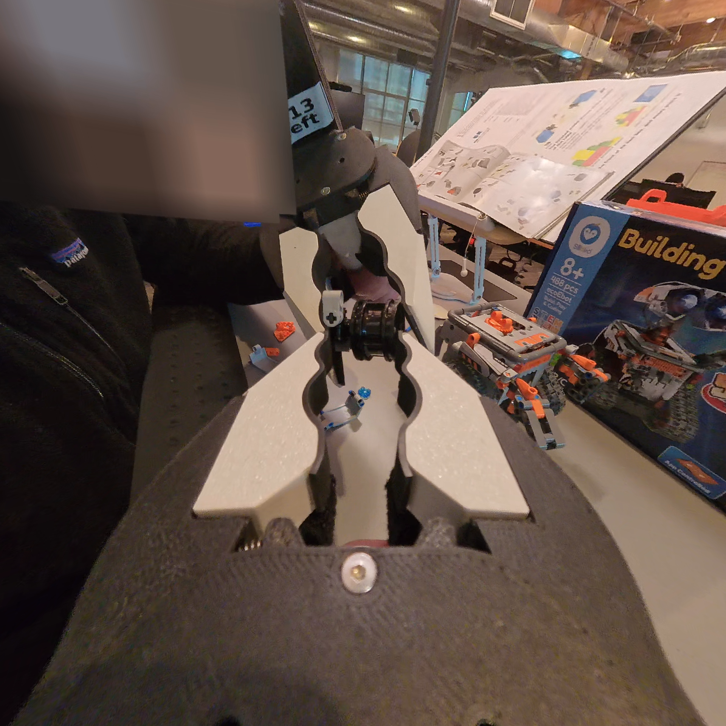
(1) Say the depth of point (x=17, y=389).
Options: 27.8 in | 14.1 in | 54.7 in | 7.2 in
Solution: 7.2 in
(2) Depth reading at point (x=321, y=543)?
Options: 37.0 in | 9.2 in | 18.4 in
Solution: 9.2 in
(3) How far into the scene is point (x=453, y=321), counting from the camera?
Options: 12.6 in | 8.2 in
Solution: 12.6 in
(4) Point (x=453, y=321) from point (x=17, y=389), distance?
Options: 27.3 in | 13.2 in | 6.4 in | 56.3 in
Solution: 13.2 in
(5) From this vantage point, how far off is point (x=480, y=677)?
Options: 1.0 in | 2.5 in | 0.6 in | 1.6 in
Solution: 1.6 in
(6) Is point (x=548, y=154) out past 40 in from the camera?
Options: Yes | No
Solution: No
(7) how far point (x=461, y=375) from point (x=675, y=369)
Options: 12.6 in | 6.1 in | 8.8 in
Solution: 8.8 in
